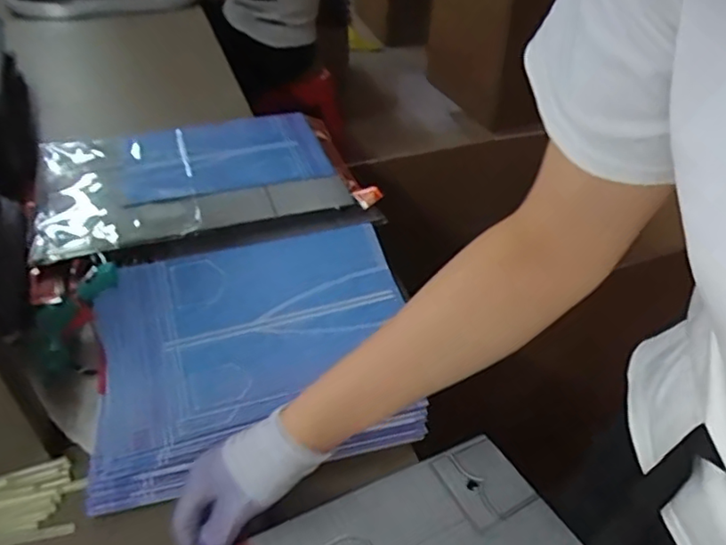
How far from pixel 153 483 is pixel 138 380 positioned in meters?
0.109

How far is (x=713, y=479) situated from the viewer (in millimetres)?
320

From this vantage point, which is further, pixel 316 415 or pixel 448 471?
pixel 448 471

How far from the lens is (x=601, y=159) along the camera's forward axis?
0.297 meters

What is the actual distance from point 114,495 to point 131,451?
3.5 centimetres

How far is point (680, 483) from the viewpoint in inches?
13.75

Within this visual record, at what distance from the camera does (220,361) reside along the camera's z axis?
1.955ft

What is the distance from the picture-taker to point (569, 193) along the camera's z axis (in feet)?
1.205

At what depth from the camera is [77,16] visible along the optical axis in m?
1.678

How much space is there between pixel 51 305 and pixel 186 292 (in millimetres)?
167

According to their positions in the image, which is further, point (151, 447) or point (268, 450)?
point (151, 447)

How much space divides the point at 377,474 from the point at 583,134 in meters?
0.356

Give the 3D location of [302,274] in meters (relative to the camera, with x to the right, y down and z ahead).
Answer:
(-0.066, 0.002, 0.668)

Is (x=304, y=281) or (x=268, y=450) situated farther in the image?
(x=304, y=281)

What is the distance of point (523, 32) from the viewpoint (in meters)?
2.672

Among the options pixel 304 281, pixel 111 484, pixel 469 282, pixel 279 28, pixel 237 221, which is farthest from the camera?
pixel 279 28

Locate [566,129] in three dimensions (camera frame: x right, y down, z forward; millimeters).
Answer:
(107, -75, 312)

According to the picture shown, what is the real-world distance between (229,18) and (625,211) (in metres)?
1.674

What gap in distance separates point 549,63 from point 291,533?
38.0cm

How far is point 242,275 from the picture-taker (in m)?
0.655

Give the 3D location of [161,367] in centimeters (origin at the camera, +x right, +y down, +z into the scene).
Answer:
(-18.9, 8.9, 58.7)

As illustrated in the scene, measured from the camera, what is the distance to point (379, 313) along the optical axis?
647mm

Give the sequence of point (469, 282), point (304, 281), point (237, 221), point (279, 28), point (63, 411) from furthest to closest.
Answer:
point (279, 28) > point (237, 221) > point (304, 281) > point (63, 411) > point (469, 282)
